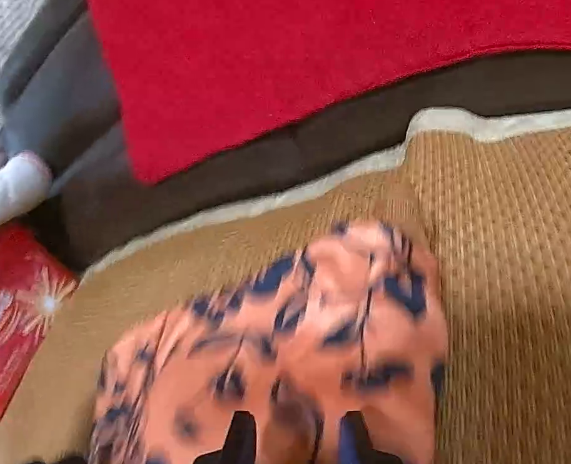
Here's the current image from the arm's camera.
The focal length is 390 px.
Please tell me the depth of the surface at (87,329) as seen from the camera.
The surface at (87,329) lies at roughly 468 mm from the camera.
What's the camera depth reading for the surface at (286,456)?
From where the picture was taken, the surface at (286,456) is about 118 mm away.
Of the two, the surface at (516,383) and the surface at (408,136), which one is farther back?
Ranking the surface at (516,383) and the surface at (408,136) by depth, the farther comes out as the surface at (408,136).
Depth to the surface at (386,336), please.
Along the camera's viewing axis, the surface at (386,336) is 132 mm out.
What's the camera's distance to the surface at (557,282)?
The scene depth at the surface at (557,282) is 173 mm.
